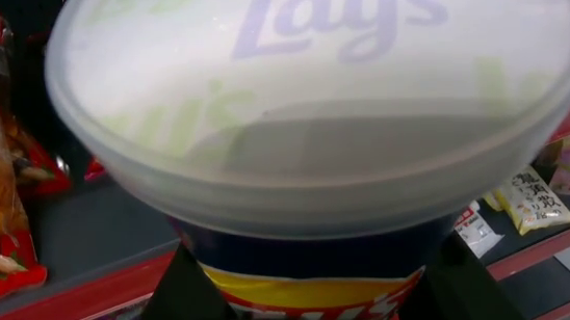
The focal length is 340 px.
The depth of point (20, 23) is 46 centimeters.
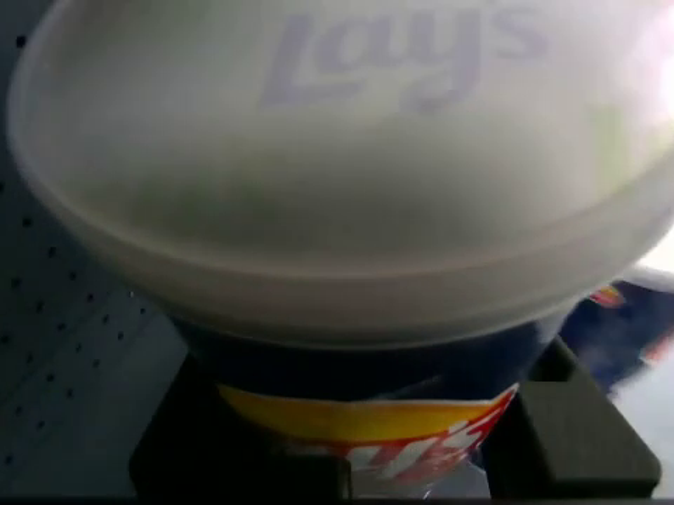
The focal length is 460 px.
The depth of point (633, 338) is 31 centimeters.
